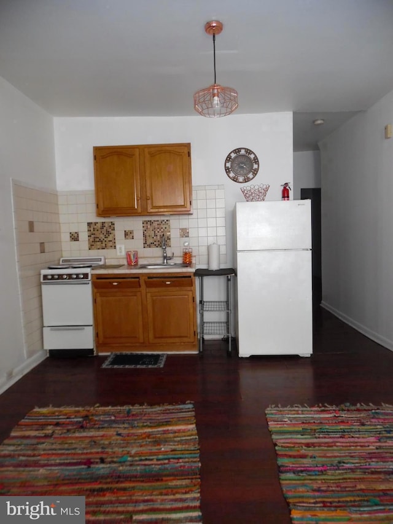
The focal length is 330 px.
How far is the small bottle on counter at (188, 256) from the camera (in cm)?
373.2
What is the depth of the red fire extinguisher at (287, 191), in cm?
335.9
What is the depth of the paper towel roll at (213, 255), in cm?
354.9
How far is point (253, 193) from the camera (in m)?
3.53
